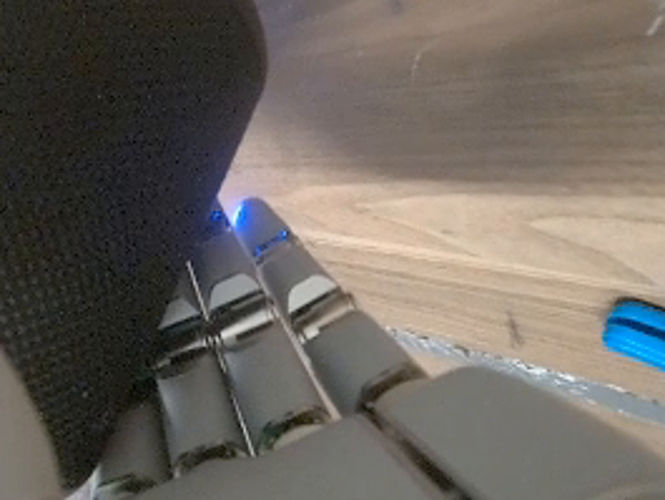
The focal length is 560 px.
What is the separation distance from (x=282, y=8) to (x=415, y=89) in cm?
4.8

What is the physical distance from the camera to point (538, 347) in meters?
0.23

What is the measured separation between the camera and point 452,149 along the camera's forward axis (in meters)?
0.19

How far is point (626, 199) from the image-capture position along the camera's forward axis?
0.17m

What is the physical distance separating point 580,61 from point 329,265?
0.15 meters

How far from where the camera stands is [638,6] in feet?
0.46

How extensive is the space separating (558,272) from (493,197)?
32 millimetres

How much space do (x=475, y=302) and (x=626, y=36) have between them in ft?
0.37

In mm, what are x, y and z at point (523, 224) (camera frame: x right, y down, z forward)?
(56, -6, 197)

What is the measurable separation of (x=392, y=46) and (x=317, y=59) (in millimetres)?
29

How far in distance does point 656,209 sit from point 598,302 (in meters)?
0.04

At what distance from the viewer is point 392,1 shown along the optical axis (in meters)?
0.17

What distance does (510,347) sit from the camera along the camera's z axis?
245 millimetres

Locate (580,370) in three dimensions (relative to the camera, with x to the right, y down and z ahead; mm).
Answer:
(86, 42, 230)

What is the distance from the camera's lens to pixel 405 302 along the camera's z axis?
0.876 feet

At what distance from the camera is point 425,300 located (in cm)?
25.7

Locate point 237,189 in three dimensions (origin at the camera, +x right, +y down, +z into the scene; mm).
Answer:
(-50, -27, 285)

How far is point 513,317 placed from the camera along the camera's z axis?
0.23 metres
